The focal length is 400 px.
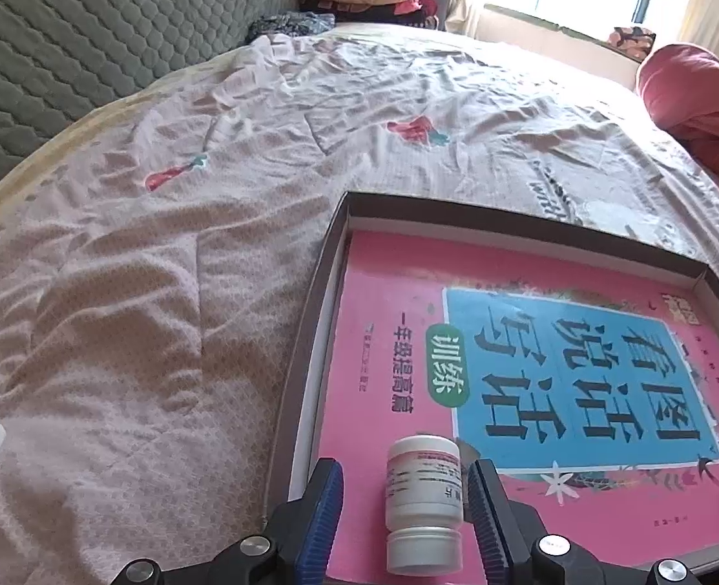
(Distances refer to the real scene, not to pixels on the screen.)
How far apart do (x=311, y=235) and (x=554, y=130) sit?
16.70 inches

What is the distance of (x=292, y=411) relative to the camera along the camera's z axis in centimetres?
14.2

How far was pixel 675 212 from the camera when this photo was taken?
384 mm

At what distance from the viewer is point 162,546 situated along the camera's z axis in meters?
0.11

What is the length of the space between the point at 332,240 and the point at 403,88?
0.42 metres

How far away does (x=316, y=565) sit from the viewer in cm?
7.1

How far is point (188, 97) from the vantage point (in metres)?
0.46

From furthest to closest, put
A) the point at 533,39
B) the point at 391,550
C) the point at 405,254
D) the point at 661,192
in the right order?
the point at 533,39 → the point at 661,192 → the point at 405,254 → the point at 391,550

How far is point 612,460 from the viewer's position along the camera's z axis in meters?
0.15

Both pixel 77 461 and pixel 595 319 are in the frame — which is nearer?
pixel 77 461

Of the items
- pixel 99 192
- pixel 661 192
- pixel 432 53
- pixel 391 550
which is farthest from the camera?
pixel 432 53

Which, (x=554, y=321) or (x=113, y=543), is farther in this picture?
(x=554, y=321)

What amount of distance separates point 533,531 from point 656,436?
14.5cm

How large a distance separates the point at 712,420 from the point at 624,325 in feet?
0.29

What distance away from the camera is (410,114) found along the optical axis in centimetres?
45.7

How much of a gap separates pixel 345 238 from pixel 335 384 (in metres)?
0.11

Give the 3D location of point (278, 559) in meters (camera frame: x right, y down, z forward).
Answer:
(-0.018, 0.052, 0.066)

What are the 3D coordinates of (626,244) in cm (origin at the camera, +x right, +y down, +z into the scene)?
(19.5, -4.4, 24.8)

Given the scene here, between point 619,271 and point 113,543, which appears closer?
point 113,543

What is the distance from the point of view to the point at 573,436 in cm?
15.7

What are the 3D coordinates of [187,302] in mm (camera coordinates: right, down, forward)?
(-96, 2, 207)

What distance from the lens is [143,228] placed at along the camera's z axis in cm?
24.5

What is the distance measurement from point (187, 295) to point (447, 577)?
18.8cm
